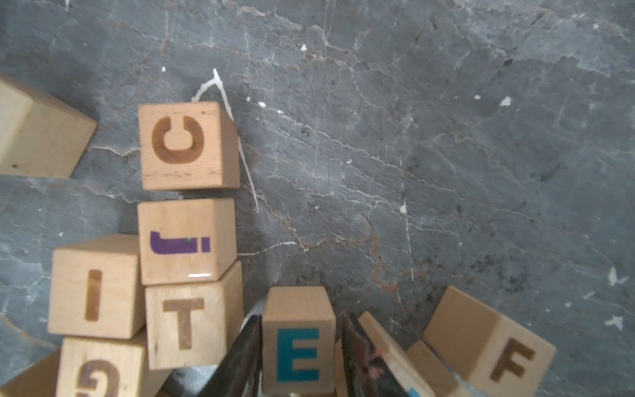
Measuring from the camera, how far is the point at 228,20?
0.358ft

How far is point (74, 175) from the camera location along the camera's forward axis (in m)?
0.107

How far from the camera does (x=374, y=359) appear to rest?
6.8 centimetres

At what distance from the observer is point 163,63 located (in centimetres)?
10.8

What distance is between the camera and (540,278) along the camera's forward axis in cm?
12.2

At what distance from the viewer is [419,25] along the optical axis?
0.114 meters

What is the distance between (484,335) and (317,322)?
0.233 ft

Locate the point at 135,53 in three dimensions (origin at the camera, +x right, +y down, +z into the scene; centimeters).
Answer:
(-8.3, -6.6, 10.7)

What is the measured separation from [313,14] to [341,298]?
0.444 ft

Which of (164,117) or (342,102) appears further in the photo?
(342,102)

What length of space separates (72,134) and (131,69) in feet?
0.125

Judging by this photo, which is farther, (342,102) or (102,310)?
(342,102)

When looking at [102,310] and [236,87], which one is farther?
[236,87]

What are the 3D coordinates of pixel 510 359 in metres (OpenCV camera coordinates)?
(0.083, 0.061, 0.091)

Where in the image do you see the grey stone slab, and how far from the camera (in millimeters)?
(429,137), 116 millimeters

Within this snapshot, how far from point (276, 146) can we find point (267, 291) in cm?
6.9

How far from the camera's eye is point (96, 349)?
8.2cm

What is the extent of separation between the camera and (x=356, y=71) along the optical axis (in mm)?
113
